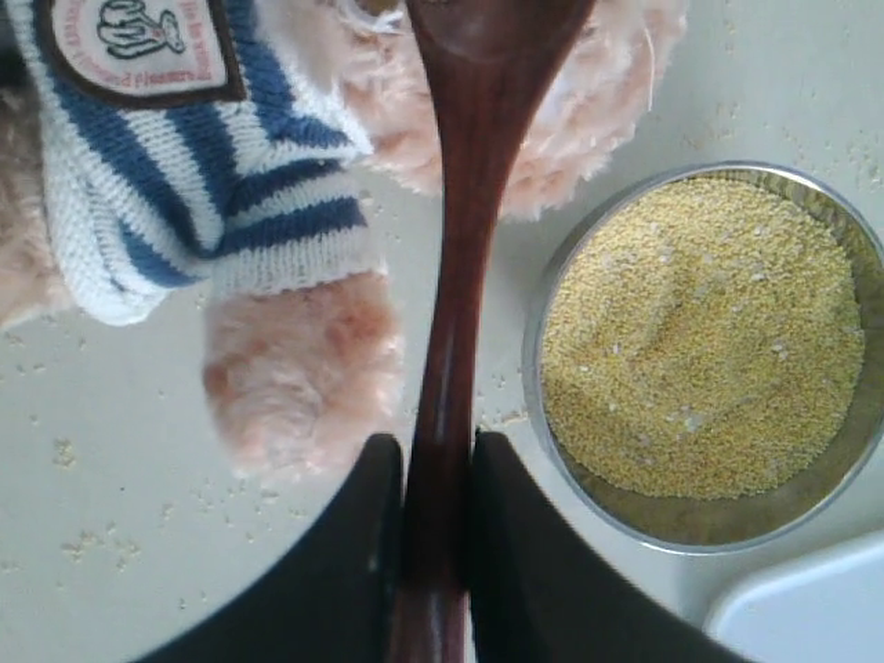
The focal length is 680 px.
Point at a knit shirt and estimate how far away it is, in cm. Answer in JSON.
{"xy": [231, 194], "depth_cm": 16.3}
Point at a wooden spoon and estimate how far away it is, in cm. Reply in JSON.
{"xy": [492, 54], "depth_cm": 10.9}
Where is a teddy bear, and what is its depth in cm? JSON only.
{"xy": [185, 138], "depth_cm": 15.2}
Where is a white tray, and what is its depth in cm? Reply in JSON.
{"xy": [811, 608], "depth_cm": 33.2}
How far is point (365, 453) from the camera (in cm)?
10.6
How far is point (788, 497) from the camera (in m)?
0.258
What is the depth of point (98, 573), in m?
0.272
